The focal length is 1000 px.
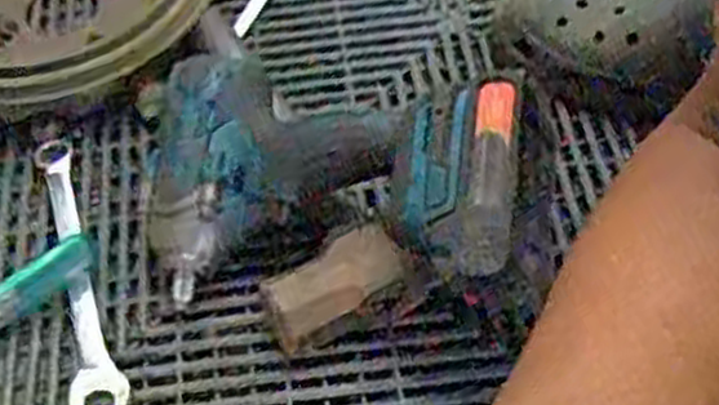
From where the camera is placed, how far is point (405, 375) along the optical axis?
564mm

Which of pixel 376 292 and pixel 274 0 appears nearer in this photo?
pixel 376 292

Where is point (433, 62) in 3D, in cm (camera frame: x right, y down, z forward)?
(5.1, -9.8, 69.7)

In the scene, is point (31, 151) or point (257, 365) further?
point (31, 151)

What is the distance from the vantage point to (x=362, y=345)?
22.58 inches

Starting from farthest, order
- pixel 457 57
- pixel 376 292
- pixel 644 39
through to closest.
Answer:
pixel 457 57 → pixel 644 39 → pixel 376 292

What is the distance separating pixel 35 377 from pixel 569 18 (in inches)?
15.71

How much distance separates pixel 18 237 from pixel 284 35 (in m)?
0.230

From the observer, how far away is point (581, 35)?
64.5 centimetres

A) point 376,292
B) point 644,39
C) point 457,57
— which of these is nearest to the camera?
point 376,292

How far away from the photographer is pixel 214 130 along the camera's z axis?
0.580 meters

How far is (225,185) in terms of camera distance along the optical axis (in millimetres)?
574

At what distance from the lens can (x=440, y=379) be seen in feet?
1.845

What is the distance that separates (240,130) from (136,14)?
232 mm

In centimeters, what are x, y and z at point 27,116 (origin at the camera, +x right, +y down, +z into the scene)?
(-21.7, -5.6, 64.7)

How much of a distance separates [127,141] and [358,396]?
0.779 feet

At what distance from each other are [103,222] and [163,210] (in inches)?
3.78

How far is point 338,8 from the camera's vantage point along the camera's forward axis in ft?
2.401

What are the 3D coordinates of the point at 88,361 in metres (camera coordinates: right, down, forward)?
(-0.157, 0.092, 0.580)

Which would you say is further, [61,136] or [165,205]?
[61,136]

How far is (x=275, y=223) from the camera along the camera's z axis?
58.5cm

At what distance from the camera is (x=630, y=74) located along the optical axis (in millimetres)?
626

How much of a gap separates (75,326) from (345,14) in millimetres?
296
